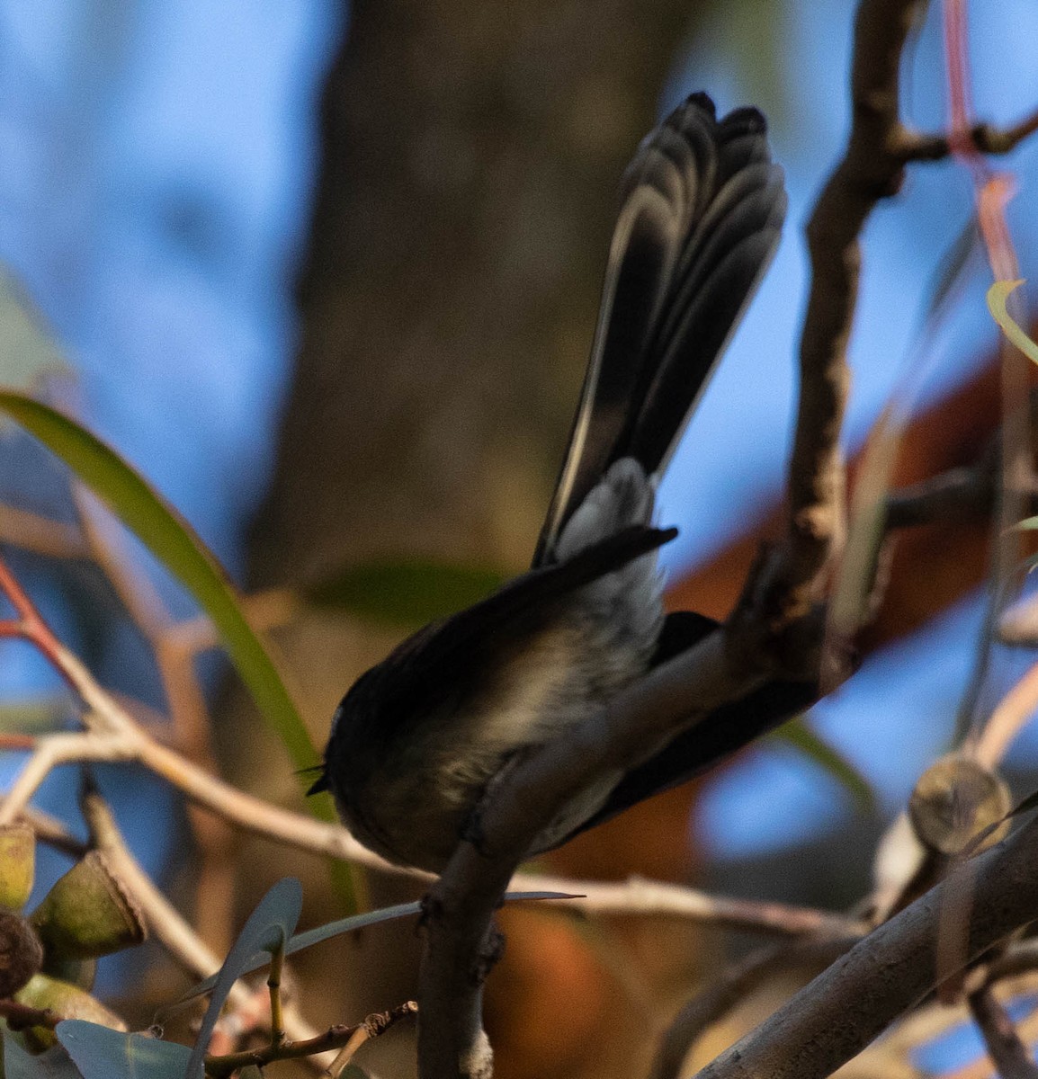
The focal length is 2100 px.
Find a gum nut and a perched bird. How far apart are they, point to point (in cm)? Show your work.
Gum nut: pixel (87, 913), depth ~ 29.9 cm
Perched bird: pixel (586, 530), depth ~ 40.9 cm
Offset in the image plane ~ 9.2 cm
Depth offset = 40.9 - 29.9 = 11.0 cm
Straight-line distance = sqrt(offset in the image plane**2 + depth offset**2) = sqrt(9.2**2 + 11.0**2) = 14.3 cm
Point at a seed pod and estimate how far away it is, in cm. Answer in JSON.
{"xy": [63, 1008], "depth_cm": 29.3}
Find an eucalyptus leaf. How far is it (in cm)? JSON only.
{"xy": [340, 930], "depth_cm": 29.6}
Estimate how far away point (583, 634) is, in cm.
39.2
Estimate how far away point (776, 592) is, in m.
0.26
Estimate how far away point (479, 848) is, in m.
0.30
